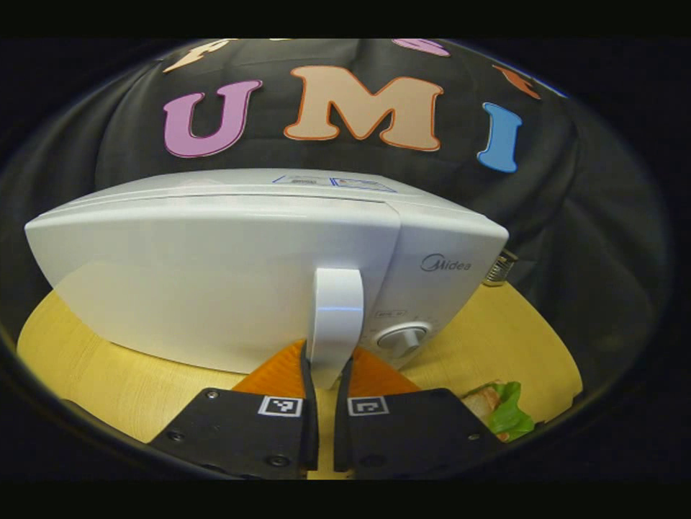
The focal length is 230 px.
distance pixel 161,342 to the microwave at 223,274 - 13.7 centimetres
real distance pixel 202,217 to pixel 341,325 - 8.4 centimetres
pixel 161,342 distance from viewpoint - 14.7 centimetres
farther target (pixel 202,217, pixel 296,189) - pixel 296,189
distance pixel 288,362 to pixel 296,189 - 11.1 centimetres
